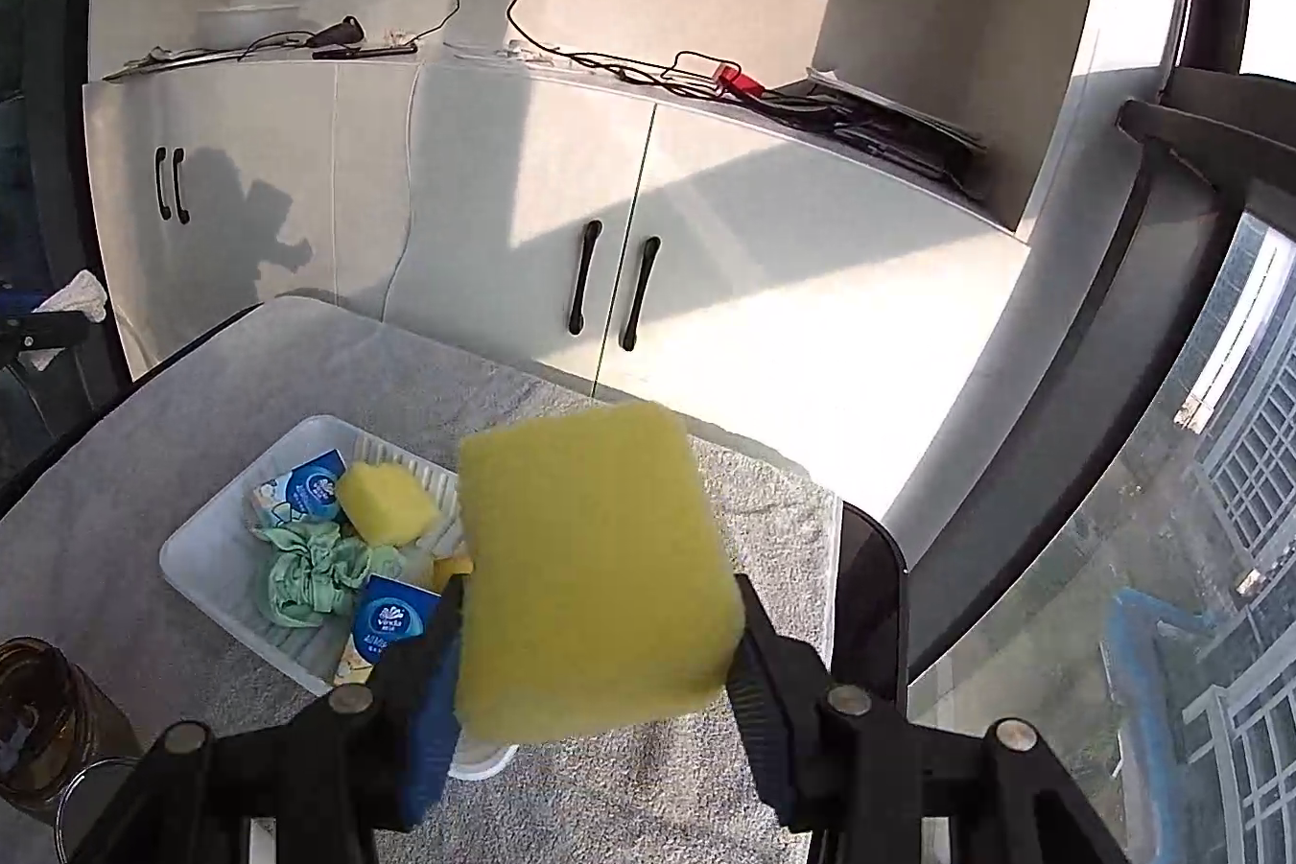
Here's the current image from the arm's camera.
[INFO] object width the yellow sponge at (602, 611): 0.049 metres.
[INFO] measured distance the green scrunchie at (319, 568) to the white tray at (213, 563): 0.104 metres.
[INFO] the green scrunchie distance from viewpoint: 0.343 metres.
